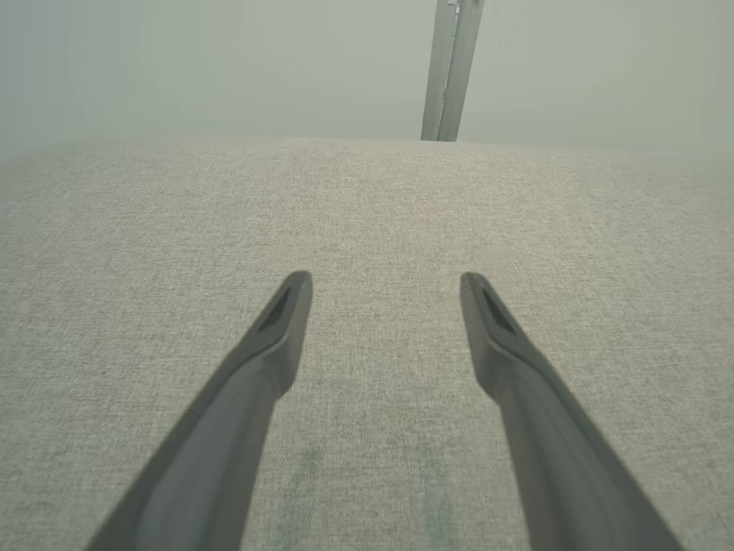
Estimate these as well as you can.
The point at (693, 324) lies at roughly 0.203 metres from the camera.
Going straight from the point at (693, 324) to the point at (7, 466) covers 0.339 metres.
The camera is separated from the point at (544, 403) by 0.068 metres.
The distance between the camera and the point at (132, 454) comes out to 0.152 metres.
